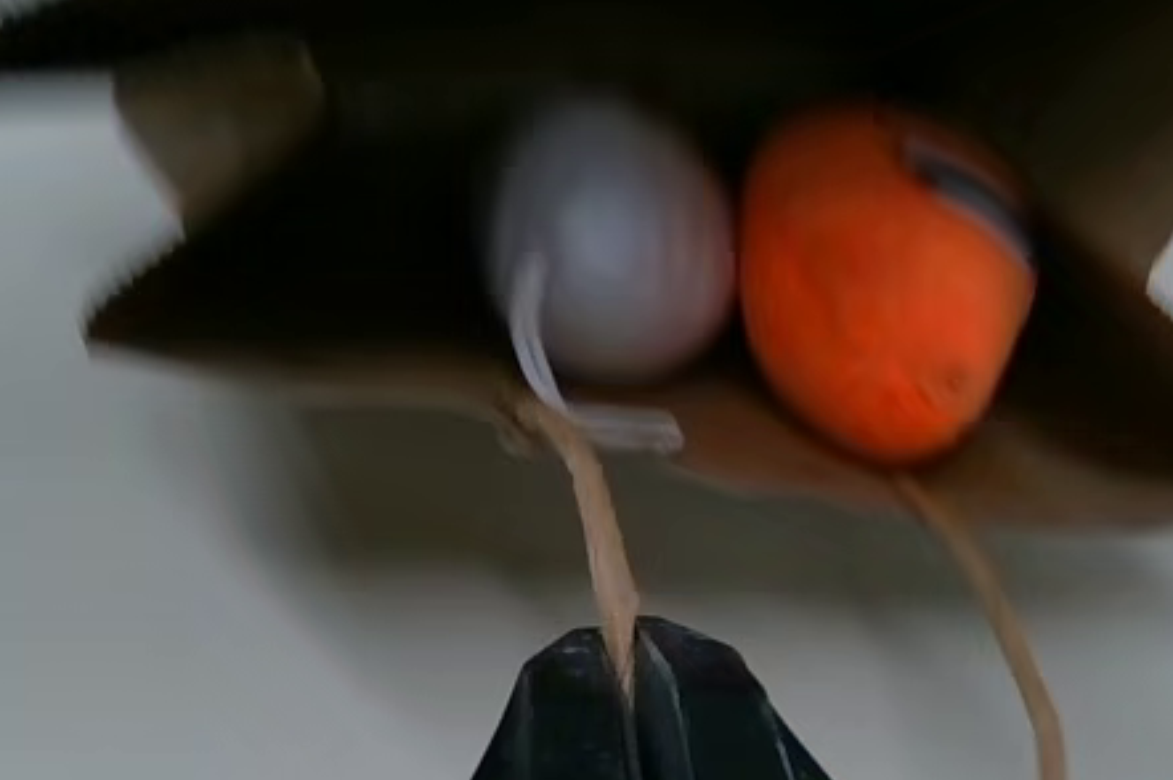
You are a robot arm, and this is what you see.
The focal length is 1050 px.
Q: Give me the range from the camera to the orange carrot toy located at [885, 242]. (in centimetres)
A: 17.3
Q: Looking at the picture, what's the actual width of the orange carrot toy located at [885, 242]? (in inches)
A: 2.0
